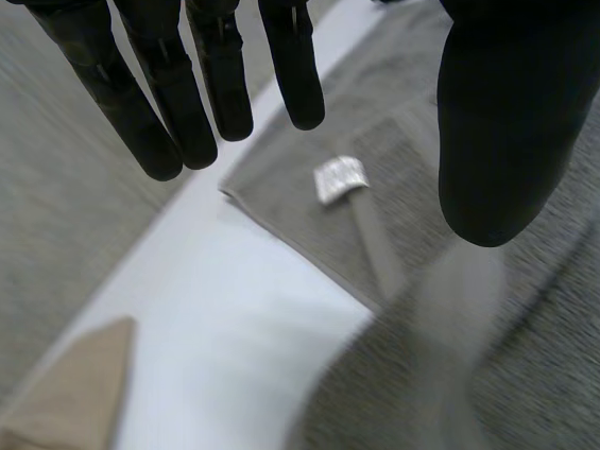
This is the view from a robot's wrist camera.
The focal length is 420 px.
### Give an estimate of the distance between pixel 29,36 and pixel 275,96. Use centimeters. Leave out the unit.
36.2

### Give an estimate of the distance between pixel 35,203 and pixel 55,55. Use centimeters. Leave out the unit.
20.8

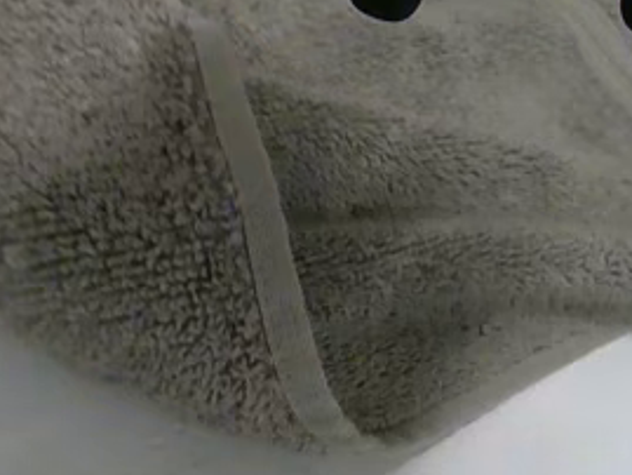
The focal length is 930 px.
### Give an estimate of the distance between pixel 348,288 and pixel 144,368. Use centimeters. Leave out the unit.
6.0

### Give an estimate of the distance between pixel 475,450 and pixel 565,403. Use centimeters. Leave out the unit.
3.6

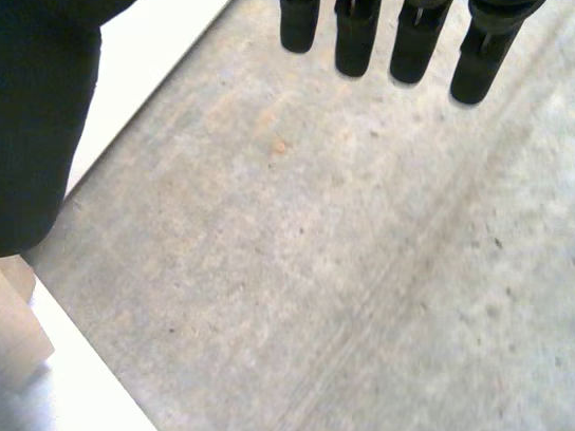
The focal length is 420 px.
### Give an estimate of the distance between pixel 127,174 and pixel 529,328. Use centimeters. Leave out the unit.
64.6

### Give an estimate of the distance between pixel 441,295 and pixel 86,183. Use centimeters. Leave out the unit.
64.2

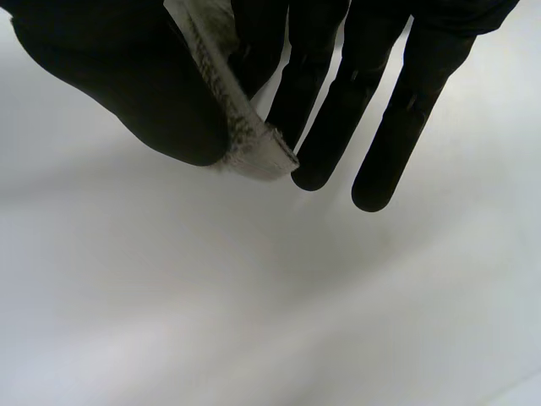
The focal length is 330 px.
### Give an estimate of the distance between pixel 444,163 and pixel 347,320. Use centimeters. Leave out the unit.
12.0

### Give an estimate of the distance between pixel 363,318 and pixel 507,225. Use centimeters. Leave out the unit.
11.9

